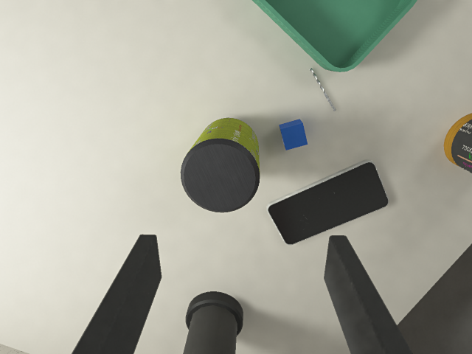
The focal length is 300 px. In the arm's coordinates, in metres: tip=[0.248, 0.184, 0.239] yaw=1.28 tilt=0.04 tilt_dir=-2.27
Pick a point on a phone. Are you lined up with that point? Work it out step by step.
Phone: pixel (329, 202)
Going straight down, the gripper lands at: (251, 121)
Offset right in the image ≈ 0.104 m
Offset up in the image ≈ -0.104 m
Image right, in the arm's axes = (cos(yaw), sin(yaw)) = (cos(1.28), sin(1.28)) = (0.287, 0.958)
Image up, in the arm's axes = (-sin(yaw), cos(yaw)) = (-0.958, 0.287)
Move = offset right * image right + offset up * image up = 0.104 * (0.287, 0.958) + (-0.104) * (-0.958, 0.287) = (0.129, 0.070) m
New position = tip + move = (0.248, 0.184) + (0.129, 0.070) = (0.377, 0.254) m
Distance to move = sqrt(0.129^2 + 0.070^2) = 0.147 m
Lined up (within 0.02 m)? 0.147 >= 0.02, so no
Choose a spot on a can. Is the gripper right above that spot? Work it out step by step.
Can: pixel (223, 167)
Going straight down, the gripper lands at: (251, 121)
Offset right in the image ≈ -0.024 m
Offset up in the image ≈ -0.021 m
Image right, in the arm's axes = (cos(yaw), sin(yaw)) = (cos(1.28), sin(1.28)) = (0.287, 0.958)
Image up, in the arm's axes = (-sin(yaw), cos(yaw)) = (-0.958, 0.287)
Move = offset right * image right + offset up * image up = -0.024 * (0.287, 0.958) + (-0.021) * (-0.958, 0.287) = (0.013, -0.029) m
New position = tip + move = (0.248, 0.184) + (0.013, -0.029) = (0.261, 0.155) m
Distance to move = sqrt(0.013^2 + (-0.029)^2) = 0.032 m
Lined up (within 0.02 m)? 0.032 >= 0.02, so no
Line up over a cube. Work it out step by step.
Cube: pixel (293, 134)
Going straight down, the gripper lands at: (251, 121)
Offset right in the image ≈ 0.048 m
Offset up in the image ≈ -0.010 m
Image right, in the arm's axes = (cos(yaw), sin(yaw)) = (cos(1.28), sin(1.28)) = (0.287, 0.958)
Image up, in the arm's axes = (-sin(yaw), cos(yaw)) = (-0.958, 0.287)
Move = offset right * image right + offset up * image up = 0.048 * (0.287, 0.958) + (-0.010) * (-0.958, 0.287) = (0.023, 0.043) m
New position = tip + move = (0.248, 0.184) + (0.023, 0.043) = (0.271, 0.227) m
Distance to move = sqrt(0.023^2 + 0.043^2) = 0.049 m
Lined up before the move (within 0.02 m)? 0.049 >= 0.02, so no
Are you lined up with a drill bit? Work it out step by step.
Drill bit: pixel (324, 92)
Going straight down, the gripper lands at: (251, 121)
Offset right in the image ≈ 0.085 m
Offset up in the image ≈ 0.035 m
Image right, in the arm's axes = (cos(yaw), sin(yaw)) = (cos(1.28), sin(1.28)) = (0.287, 0.958)
Image up, in the arm's axes = (-sin(yaw), cos(yaw)) = (-0.958, 0.287)
Move = offset right * image right + offset up * image up = 0.085 * (0.287, 0.958) + 0.035 * (-0.958, 0.287) = (-0.009, 0.091) m
New position = tip + move = (0.248, 0.184) + (-0.009, 0.091) = (0.239, 0.275) m
Distance to move = sqrt((-0.009)^2 + 0.091^2) = 0.091 m
Lined up (within 0.02 m)? 0.091 >= 0.02, so no
